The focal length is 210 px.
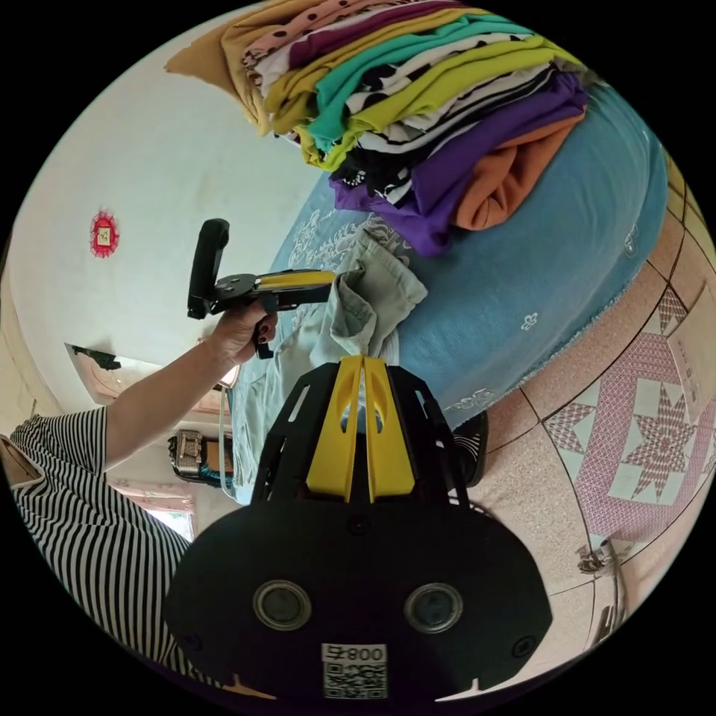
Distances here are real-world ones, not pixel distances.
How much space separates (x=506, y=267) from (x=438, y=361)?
0.136 meters

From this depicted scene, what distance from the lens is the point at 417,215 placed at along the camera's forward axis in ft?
0.584

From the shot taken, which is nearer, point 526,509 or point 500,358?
point 500,358

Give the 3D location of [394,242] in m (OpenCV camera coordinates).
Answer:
(0.050, -0.192, 0.297)

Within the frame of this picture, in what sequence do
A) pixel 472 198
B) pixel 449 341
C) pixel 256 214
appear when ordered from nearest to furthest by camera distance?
pixel 472 198 → pixel 449 341 → pixel 256 214

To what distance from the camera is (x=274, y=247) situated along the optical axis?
3.380ft

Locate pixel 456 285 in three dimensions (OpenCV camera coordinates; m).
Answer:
(0.106, -0.088, 0.213)

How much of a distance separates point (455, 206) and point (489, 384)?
0.920 ft

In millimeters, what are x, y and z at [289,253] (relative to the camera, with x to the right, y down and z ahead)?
(-334, -505, 849)

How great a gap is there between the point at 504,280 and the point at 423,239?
0.097m

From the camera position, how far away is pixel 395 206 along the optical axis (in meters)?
0.174

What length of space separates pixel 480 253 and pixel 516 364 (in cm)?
19.5

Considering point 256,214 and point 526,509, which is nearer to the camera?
point 526,509

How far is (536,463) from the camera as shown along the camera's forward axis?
0.526 meters

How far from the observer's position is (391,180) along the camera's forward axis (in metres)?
0.149

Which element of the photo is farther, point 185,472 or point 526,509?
point 185,472

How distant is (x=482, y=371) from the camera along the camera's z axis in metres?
0.272

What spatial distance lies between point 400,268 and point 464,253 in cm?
8.2

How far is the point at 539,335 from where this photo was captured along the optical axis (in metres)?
0.230

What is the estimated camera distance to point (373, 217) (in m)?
0.350

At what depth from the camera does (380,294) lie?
26.4 centimetres

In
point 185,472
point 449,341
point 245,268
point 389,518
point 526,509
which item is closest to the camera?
point 389,518

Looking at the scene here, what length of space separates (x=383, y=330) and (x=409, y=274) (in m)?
0.075
